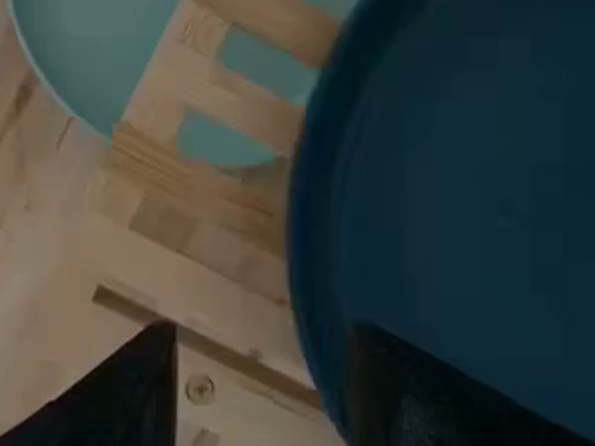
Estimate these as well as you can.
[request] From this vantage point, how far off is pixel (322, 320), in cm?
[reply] 17.7 centimeters
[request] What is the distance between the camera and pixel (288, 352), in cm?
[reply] 19.9 centimeters
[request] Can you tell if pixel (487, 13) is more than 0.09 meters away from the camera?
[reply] yep
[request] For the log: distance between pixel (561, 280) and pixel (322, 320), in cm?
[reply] 7.7 centimeters
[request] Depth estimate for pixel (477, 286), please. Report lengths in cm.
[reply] 19.9 centimeters
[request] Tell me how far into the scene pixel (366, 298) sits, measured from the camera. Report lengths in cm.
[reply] 18.9 centimeters
